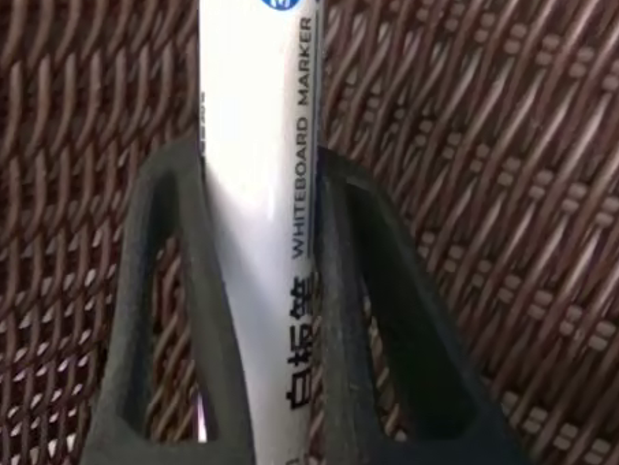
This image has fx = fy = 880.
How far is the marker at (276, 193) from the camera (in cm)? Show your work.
True span ~ 1.5 cm
Edge pixels: (208, 193), (313, 193)
Span in the image = 313 - 208 = 105 px
Depth = focal length * true span / span in the image = 880 * 1.5 / 105 = 12.6 cm
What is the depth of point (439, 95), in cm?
16.4
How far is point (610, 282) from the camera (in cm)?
15.1
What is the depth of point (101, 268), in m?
0.205
